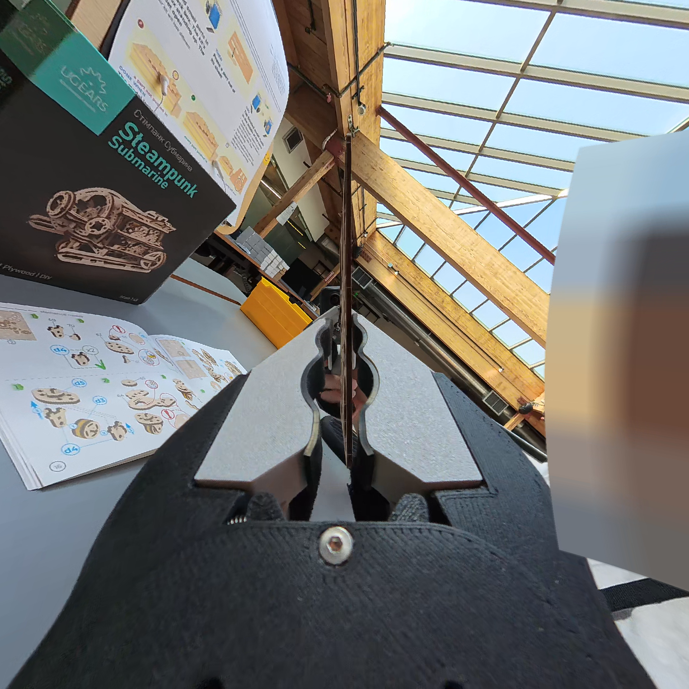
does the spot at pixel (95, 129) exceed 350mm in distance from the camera no
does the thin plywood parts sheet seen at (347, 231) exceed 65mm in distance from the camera yes
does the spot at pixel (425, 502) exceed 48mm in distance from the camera yes
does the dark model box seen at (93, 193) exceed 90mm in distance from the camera yes
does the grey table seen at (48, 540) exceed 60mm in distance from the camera yes
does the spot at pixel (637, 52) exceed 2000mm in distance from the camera yes
